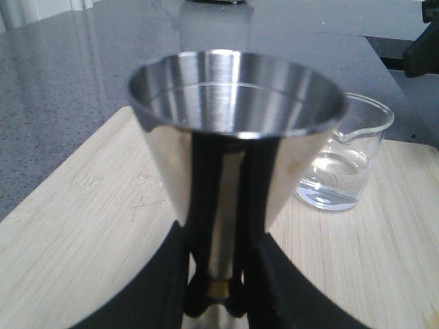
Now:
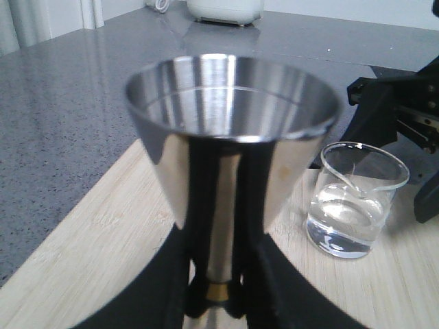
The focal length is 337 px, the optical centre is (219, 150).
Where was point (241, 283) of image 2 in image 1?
on the gripper
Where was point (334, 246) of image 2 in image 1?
[320, 199]
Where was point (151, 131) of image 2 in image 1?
moved
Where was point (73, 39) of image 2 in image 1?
[61, 20]
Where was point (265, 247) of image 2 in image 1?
on the gripper
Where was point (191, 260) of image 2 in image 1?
on the gripper
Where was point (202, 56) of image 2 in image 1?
moved
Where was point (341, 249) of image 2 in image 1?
[328, 202]
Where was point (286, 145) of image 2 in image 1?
moved
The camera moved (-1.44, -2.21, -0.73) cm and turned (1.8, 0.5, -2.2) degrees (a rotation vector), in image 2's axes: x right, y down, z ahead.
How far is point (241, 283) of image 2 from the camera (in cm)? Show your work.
Match in image 1: it moves with the camera, so can't triangulate
Depth ≈ 7.7 cm
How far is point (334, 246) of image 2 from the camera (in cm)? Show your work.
Match in image 1: (320, 199)
Lens distortion: small
Corrected for the turn = (320, 199) rotated by (-1.8, -0.5, 2.2) degrees = (315, 214)
Shift in y = 214 - 246 = -32 px
Pixels from centre = 214 - 150 = 64 px
Depth = (focal length * move down - pixels from centre * move ahead) / shift = (337 * (-2.21) - 64 * (-0.73)) / (-32) = (-744.77 - (-46.72)) / (-32) = -698.05 / (-32) = 21.8 cm
